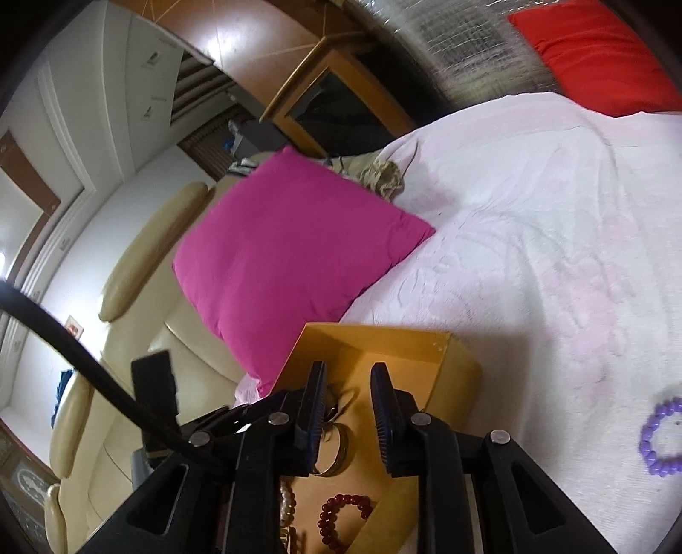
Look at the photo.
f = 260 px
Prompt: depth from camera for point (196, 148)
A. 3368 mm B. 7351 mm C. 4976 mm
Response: A

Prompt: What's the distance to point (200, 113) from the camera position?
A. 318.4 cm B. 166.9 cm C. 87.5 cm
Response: A

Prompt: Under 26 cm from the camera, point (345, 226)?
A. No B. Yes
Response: A

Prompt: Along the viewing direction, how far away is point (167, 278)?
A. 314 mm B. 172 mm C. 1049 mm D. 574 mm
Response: D

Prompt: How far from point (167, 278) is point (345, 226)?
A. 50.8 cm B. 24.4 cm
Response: A

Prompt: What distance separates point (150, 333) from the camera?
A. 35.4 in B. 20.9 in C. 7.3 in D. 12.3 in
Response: B

